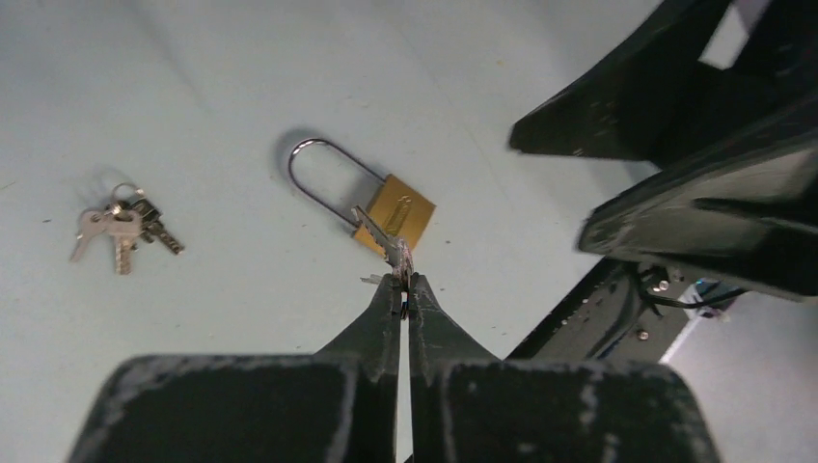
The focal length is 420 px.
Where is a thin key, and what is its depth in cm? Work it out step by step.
Position in the image: (95, 219)
Opposite edges: (81, 257), (97, 210)
Span in the image = √((97 - 81)² + (257 - 210)²) = 50 px
True span ≈ 2.9 cm
Distance = focal length × true span / span in the image = 420 × 2.9 / 50 = 24.4 cm
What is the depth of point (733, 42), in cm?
50.7
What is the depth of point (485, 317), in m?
0.36
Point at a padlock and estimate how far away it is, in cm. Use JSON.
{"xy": [398, 207], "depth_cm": 31.1}
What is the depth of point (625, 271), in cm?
42.0
